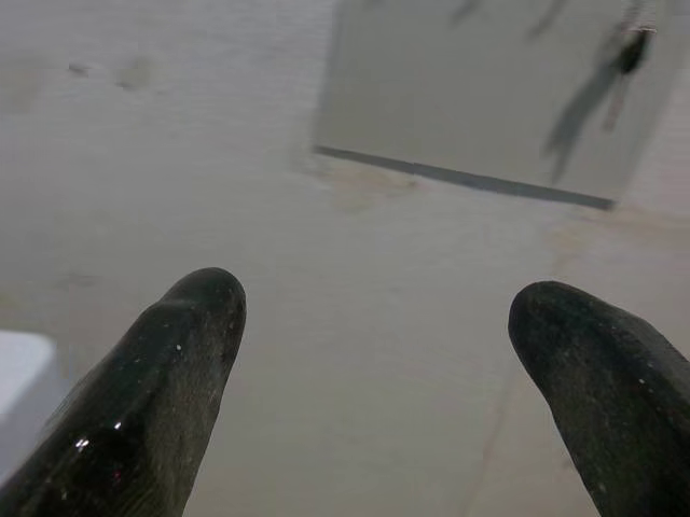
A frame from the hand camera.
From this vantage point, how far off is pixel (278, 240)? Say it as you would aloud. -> Thirty-three centimetres
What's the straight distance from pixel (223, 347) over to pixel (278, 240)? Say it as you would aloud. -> Twenty-five centimetres
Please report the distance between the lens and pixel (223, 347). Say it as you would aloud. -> Nine centimetres
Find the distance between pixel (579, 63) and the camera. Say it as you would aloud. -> Thirty centimetres
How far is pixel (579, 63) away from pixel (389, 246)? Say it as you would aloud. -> Eighteen centimetres
